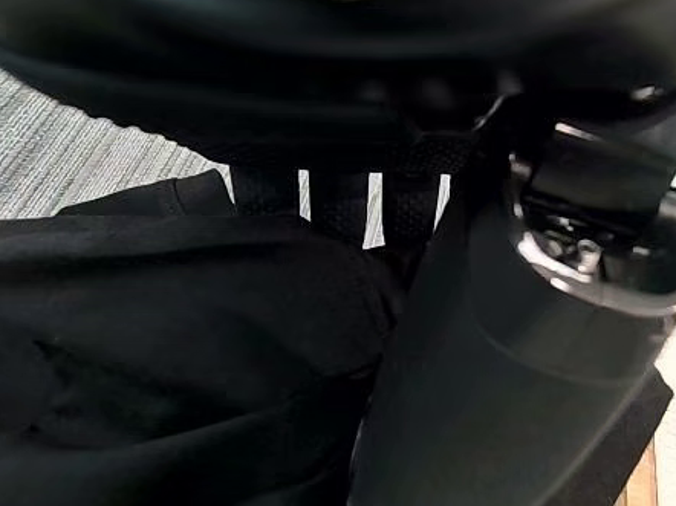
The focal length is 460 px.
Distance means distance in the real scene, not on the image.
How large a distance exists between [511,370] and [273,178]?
0.226 ft

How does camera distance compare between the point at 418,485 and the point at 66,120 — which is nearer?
the point at 418,485

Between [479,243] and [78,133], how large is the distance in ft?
2.267

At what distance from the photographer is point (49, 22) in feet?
0.165

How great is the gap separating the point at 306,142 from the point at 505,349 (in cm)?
4.1

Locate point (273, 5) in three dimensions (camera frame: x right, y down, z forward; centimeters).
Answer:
(-0.6, -2.3, 4.5)

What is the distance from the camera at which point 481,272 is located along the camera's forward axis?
5.8cm

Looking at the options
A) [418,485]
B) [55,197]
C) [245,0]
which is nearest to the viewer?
[245,0]

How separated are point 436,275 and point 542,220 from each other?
1.7 centimetres

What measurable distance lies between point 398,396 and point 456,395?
13 millimetres

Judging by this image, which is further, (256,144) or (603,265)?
(256,144)

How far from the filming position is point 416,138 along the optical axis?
0.222 feet

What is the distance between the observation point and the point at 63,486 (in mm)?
106

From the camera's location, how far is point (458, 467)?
71 mm

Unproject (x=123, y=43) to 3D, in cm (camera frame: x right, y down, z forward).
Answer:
(-2.2, -2.1, 5.1)

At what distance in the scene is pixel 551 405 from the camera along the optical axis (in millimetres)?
60

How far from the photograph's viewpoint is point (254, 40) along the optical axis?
1.88 inches

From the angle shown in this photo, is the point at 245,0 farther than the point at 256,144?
No

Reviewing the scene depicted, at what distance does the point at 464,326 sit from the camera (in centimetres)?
6.1

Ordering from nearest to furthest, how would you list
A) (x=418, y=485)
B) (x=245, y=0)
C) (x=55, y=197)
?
(x=245, y=0)
(x=418, y=485)
(x=55, y=197)

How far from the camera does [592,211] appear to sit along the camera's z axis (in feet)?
0.202

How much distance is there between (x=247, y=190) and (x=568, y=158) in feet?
0.248

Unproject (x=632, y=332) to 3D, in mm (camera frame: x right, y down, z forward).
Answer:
(36, 10, 52)
